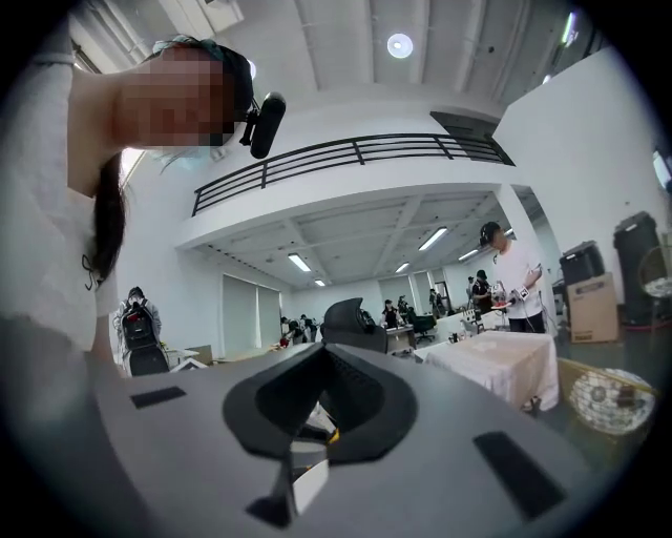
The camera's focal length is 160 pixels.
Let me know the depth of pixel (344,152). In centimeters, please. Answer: ~224.8 cm
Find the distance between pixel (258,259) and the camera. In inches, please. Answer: ~142.6 in
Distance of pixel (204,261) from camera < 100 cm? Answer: no
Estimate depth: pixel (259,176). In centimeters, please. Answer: ~236.6 cm
